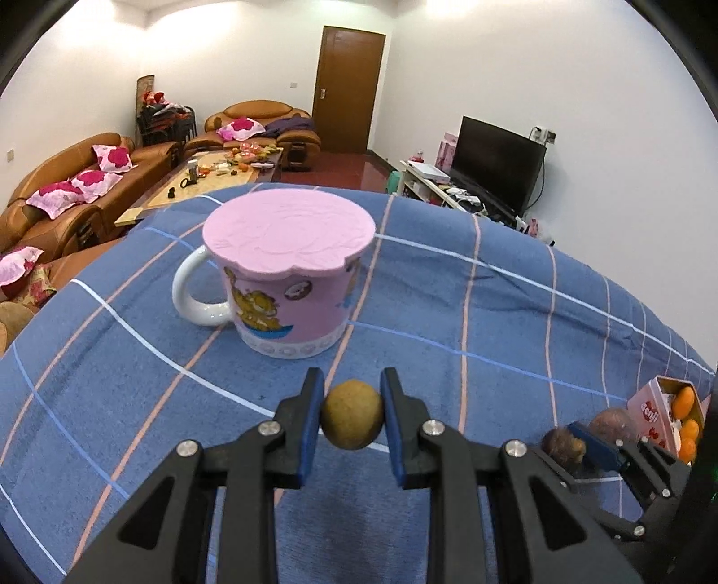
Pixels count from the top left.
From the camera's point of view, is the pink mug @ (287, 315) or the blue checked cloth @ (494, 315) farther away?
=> The blue checked cloth.
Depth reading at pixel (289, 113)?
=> Around 283.6 centimetres.
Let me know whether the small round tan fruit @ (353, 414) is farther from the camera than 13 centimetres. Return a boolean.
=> false
